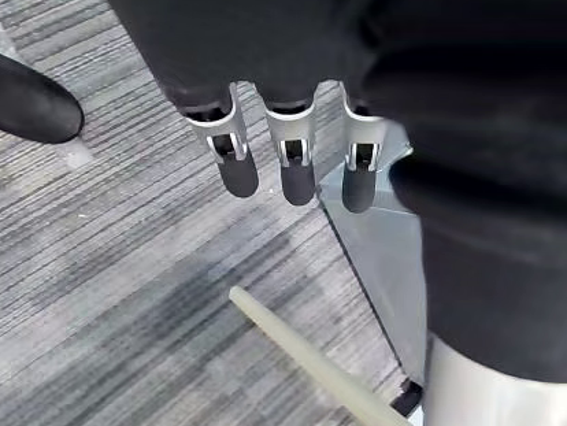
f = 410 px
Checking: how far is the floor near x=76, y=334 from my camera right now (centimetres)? 52.8
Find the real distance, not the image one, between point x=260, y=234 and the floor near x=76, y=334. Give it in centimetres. 27.3
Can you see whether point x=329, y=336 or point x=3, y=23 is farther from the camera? point x=329, y=336
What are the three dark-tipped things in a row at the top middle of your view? They are robotic fingers with black tips and silvery joints.
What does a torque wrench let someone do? It lets them tighten a bolt to a set amount of turning force.
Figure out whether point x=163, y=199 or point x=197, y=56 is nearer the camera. point x=197, y=56
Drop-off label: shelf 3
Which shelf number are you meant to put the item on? It should go on shelf 3.
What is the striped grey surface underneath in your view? under the pale stick
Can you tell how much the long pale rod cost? No, I can't tell its price from the photo.
